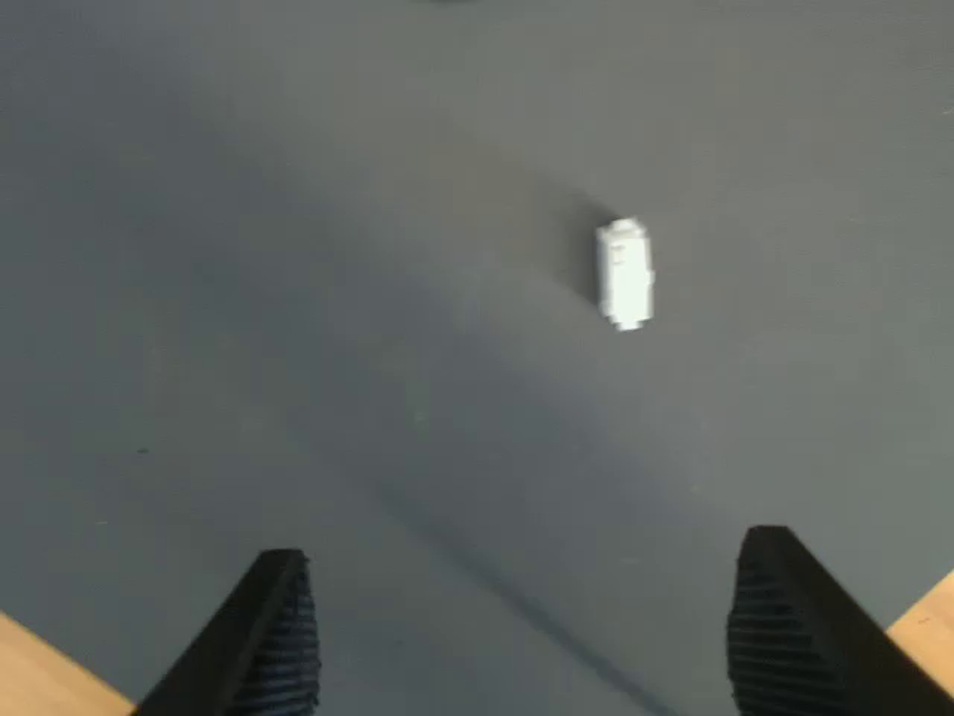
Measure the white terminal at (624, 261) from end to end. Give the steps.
Physical size ≈ 3.3 cm
Edge pixels: (623, 218), (628, 330)
Apparent size = √((628 − 623)² + (330 − 218)²) = 112 px
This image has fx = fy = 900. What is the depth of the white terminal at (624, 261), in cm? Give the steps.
Depth = focal length × physical size ÷ apparent size = 900 × 3.3 ÷ 112 = 26.5 cm
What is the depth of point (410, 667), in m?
0.31
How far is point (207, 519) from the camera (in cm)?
30.1
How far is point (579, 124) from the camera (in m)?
0.26
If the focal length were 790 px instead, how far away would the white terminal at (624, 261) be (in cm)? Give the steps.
Depth = focal length × physical size ÷ apparent size = 790 × 3.3 ÷ 112 = 23.3 cm
